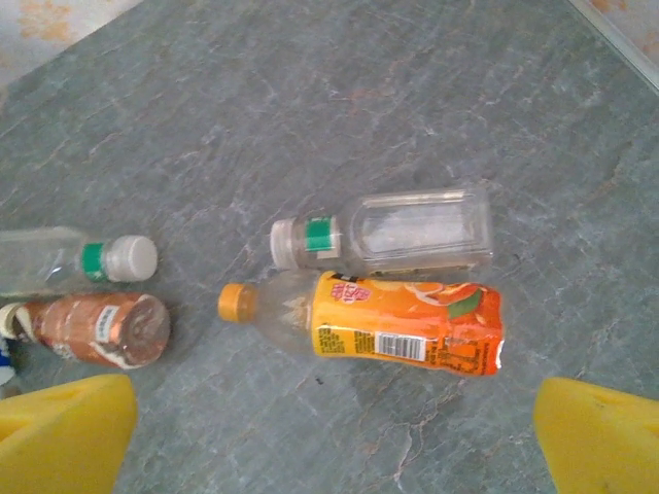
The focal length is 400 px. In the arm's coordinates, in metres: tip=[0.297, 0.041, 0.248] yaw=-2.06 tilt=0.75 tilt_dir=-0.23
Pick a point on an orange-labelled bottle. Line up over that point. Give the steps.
Orange-labelled bottle: at (402, 324)
Going straight down, the gripper lands at: (399, 366)
Offset right in the image ≈ 0.005 m
Offset up in the image ≈ 0.027 m
Image right, in the arm's axes = (cos(yaw), sin(yaw)) = (cos(-2.06), sin(-2.06)) = (-0.470, -0.883)
Image up, in the arm's axes = (-sin(yaw), cos(yaw)) = (0.883, -0.470)
Move = offset right · image right + offset up · image up = 0.005 · (-0.470, -0.883) + 0.027 · (0.883, -0.470) = (0.021, -0.017) m
Goal = tip + move = (0.297, 0.041) + (0.021, -0.017) = (0.318, 0.024) m
Length of the move = √(0.021² + (-0.017)²) = 0.027 m
Lined up already (within 0.02 m)? 0.027 ≥ 0.02, so no
